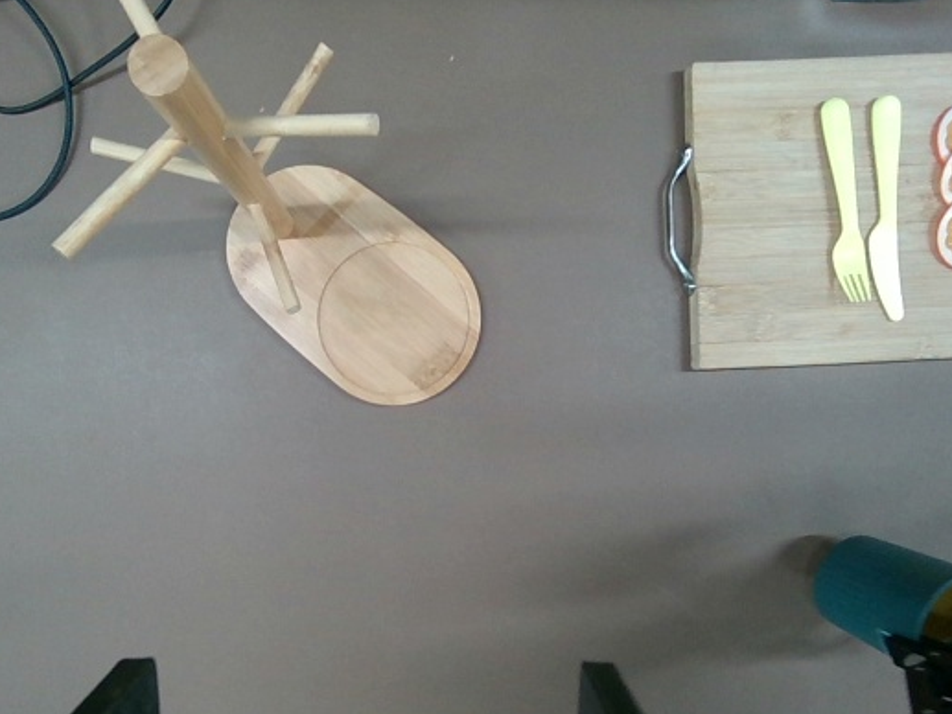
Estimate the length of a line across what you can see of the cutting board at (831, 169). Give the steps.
Real size ≈ 23.9 cm
Edges: (826, 59), (840, 362)
Size in the image = √((840 - 826)² + (362 - 59)²) = 303 px
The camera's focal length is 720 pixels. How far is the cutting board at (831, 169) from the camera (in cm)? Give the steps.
Depth = focal length × real size / size in the image = 720 × 23.9 / 303 = 56.8 cm
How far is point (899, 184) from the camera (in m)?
0.561
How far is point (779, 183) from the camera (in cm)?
56.0
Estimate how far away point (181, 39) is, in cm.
55.9
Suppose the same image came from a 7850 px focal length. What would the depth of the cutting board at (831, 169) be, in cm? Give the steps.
Depth = focal length × real size / size in the image = 7850 × 23.9 / 303 = 619.2 cm
